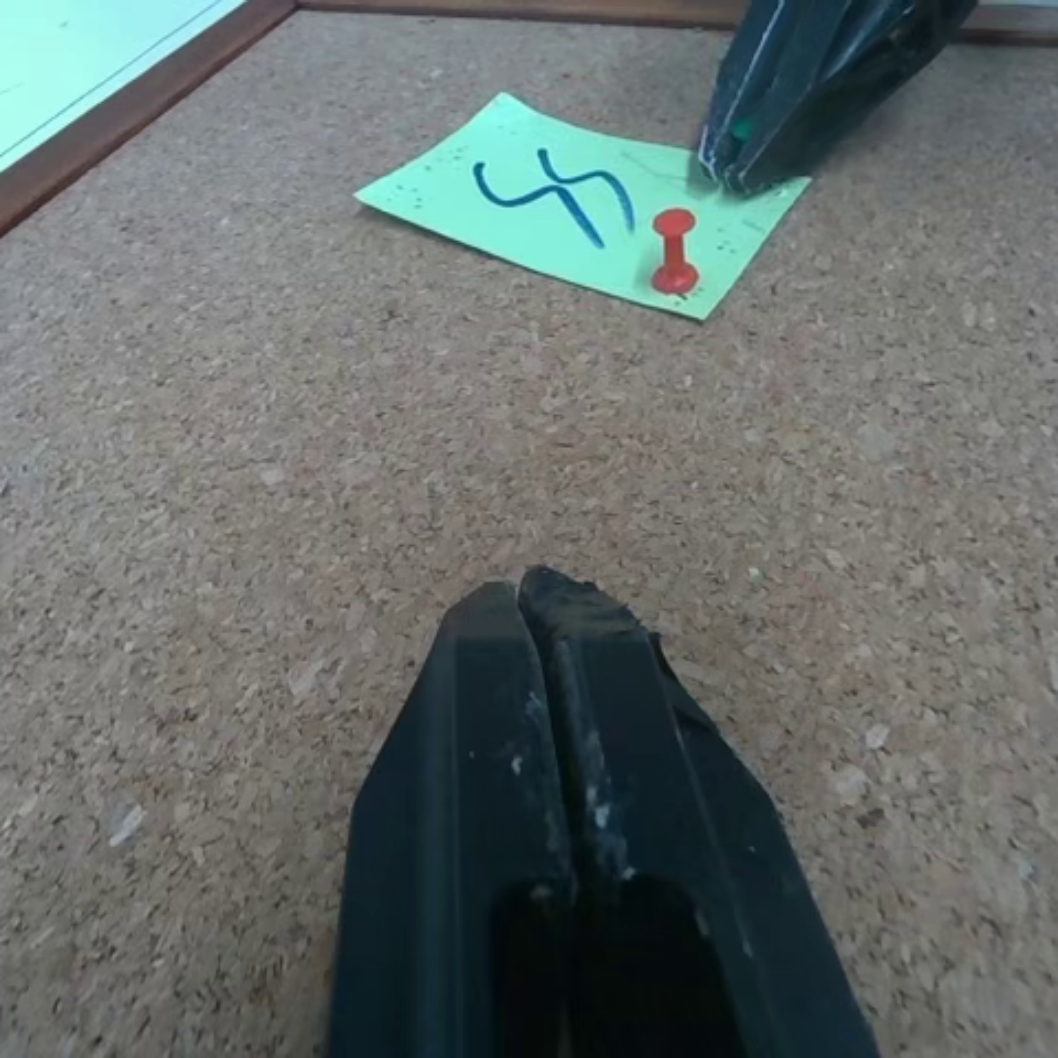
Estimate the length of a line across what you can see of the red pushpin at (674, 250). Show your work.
Physical size ~ 1.4 cm
Edges: (674, 210), (674, 294)
Size in pixels = 294 - 210 = 84 px
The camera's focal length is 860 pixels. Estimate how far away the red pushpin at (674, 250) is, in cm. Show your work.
Distance = focal length * physical size / size in pixels = 860 * 1.4 / 84 = 14.3 cm
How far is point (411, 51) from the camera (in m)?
0.227
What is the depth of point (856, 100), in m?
0.154
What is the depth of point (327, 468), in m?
0.127
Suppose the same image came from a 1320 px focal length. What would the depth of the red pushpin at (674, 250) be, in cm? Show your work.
Distance = focal length * physical size / size in pixels = 1320 * 1.4 / 84 = 22.0 cm
